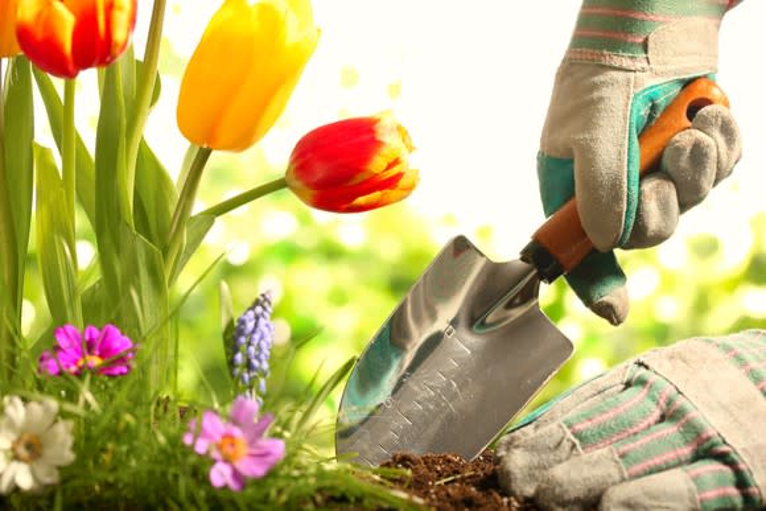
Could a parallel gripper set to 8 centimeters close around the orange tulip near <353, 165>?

yep

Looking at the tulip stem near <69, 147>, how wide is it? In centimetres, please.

0.7 centimeters

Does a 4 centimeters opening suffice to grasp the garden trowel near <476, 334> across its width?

nope

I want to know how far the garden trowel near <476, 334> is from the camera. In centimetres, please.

102.4 centimeters

